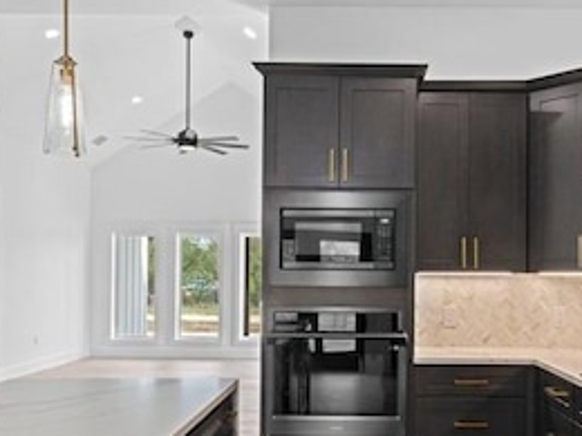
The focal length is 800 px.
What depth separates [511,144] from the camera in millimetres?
4623

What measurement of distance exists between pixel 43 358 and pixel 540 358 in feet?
26.7

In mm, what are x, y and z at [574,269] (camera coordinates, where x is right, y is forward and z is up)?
(1530, 4183, -278)

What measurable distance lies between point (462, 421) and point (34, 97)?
6.48 meters

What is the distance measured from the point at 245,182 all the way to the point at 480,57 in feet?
25.2

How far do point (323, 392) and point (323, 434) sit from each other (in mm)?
235

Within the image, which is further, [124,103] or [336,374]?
[124,103]

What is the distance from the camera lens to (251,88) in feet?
35.7

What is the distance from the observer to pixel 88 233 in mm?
12542

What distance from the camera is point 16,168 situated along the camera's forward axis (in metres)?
10.0

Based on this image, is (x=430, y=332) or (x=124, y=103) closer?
(x=430, y=332)

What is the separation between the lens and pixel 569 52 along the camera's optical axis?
5.04 metres

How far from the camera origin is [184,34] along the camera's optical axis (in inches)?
349

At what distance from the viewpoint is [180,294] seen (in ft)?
41.6

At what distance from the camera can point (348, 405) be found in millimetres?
4381

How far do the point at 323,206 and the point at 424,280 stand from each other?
0.92 metres

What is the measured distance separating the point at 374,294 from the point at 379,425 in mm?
734

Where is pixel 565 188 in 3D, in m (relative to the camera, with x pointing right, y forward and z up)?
(1.51, 4.31, 0.16)

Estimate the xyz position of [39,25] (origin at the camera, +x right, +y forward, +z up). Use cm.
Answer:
(-218, 743, 166)

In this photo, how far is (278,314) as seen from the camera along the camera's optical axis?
4.48 meters
